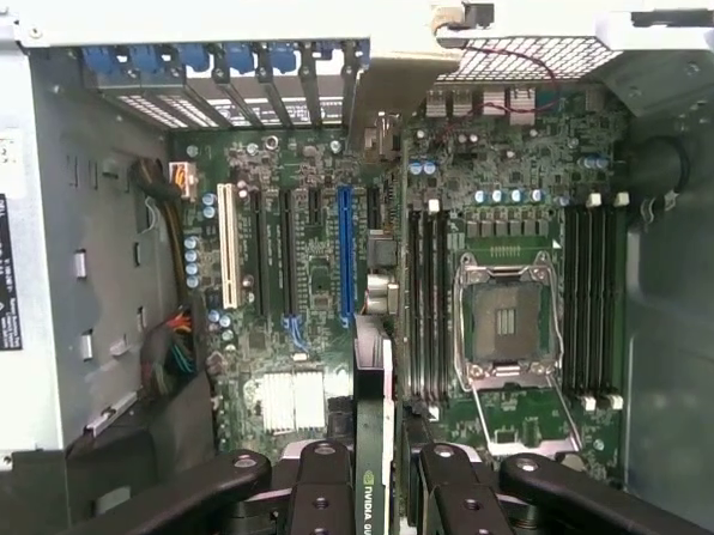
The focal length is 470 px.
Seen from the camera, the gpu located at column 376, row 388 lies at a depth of 0.127 m.
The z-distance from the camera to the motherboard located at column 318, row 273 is 0.340 m.
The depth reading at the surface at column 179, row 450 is 0.266 m.
